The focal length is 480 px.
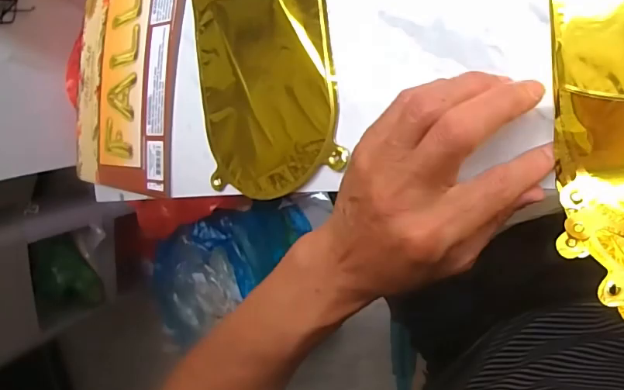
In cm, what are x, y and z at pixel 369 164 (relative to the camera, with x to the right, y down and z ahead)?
(2.9, -1.5, 24.2)

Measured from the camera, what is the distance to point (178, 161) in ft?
1.294

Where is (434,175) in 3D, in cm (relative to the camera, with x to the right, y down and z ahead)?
(5.6, -0.9, 21.3)

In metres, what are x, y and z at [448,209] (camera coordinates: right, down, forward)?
(0.064, 0.007, 0.218)

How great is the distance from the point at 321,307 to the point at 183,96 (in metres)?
0.208

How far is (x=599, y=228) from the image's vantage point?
21.7cm

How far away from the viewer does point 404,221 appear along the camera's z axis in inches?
8.84

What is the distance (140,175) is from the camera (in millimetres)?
412

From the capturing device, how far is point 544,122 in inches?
9.53

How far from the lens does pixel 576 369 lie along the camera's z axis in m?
0.291

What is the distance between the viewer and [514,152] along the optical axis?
0.250 metres

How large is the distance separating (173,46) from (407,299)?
0.359m

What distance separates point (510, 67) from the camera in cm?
24.3

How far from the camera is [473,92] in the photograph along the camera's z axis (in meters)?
0.206
